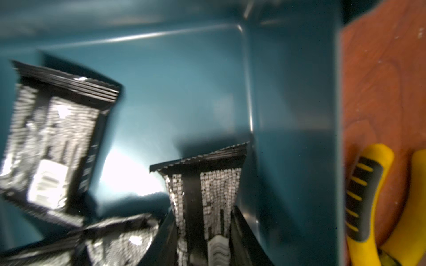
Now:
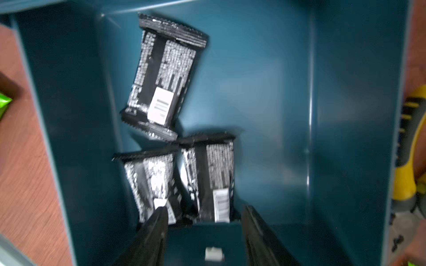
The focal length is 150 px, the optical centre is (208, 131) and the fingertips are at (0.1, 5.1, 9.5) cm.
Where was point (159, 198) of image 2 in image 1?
out of view
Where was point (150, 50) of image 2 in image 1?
[29, 110]
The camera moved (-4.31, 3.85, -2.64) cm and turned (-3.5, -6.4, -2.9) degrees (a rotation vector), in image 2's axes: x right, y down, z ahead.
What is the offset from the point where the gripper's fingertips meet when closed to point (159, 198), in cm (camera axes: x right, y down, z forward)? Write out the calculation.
Same point in image 1: out of view, so can't triangulate
Depth by eye ≈ 12.2 cm
Right of the camera ≈ -4.0 cm
Down from the camera ≈ 5.1 cm
Offset = (right, down, depth) − fingertips = (-4.0, 5.1, 12.2) − (0.1, 5.1, 9.5) = (-4.1, 0.0, 2.7) cm
Between the fingers? no
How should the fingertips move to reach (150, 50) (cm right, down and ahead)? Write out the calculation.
Same point in image 1: (29, 110)
Lens distortion: small
Without the rotation = (29, 110) rotated by (3.5, 6.4, 2.9) degrees = (65, 96)
Parallax in x = 65 − 150 = -85 px
Pixels from centre = 65 − 208 = -143 px
Depth = (focal length × move right − pixels from centre × move ahead) ÷ parallax = (150 × (-4.31) − (-143) × (-2.64)) ÷ (-85) = (-646.5 − 377.52) ÷ (-85) = -1024.02 ÷ (-85) = 12.0 cm
Right of the camera ≈ -4.6 cm
Down from the camera ≈ -6.1 cm
Offset = (right, down, depth) − fingertips = (-4.6, -6.1, 12.0) − (0.1, 5.1, 9.5) = (-4.7, -11.2, 2.5) cm
Between the fingers? no
